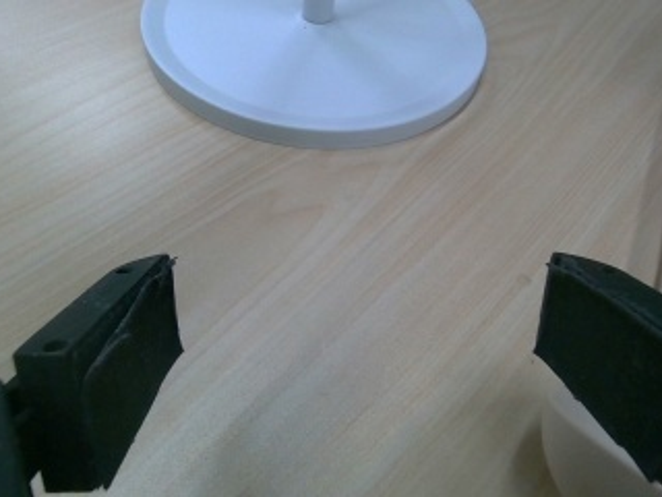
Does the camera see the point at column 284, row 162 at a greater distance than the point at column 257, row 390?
yes
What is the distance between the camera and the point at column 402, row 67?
I'd say 25.8 cm.
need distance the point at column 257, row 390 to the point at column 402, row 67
Close to 19.4 cm.
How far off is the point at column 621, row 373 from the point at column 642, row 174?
Close to 21.4 cm.
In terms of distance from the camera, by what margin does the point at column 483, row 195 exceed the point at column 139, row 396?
My estimate is 14.5 cm.
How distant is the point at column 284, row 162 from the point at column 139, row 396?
roughly 15.9 cm
